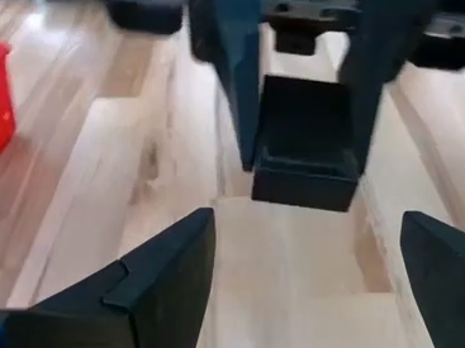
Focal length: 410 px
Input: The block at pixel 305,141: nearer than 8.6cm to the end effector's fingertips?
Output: Yes
